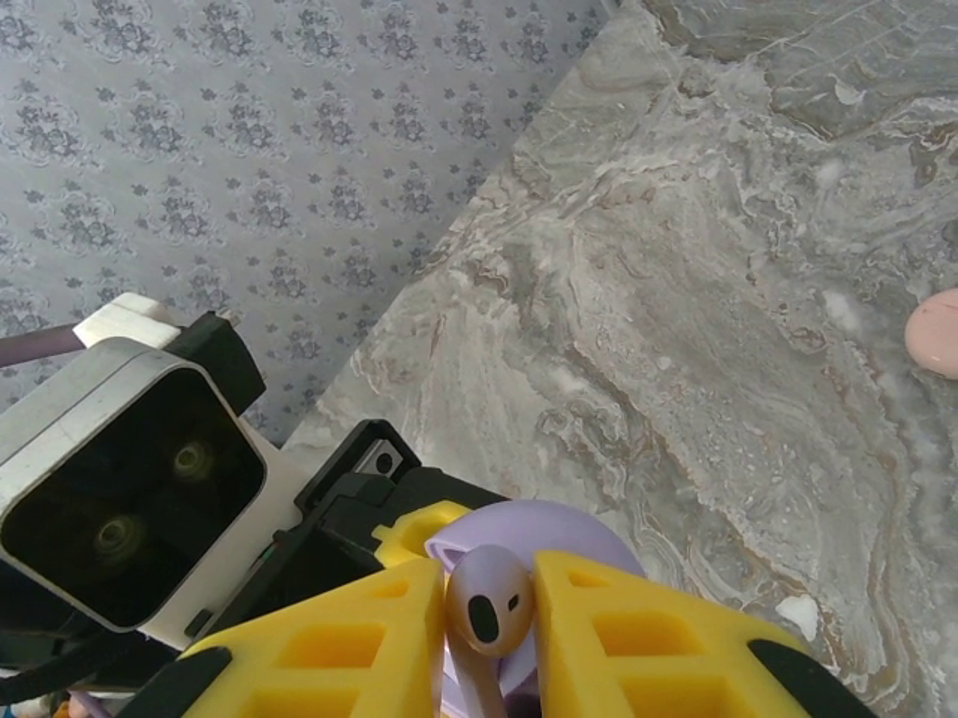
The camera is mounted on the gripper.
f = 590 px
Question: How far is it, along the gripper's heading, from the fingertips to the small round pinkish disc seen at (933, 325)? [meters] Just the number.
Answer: 0.209

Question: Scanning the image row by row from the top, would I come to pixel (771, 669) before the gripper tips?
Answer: no

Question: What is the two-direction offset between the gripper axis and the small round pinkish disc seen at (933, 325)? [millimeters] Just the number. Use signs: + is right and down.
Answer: [232, 43]

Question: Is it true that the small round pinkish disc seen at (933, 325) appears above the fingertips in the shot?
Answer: yes

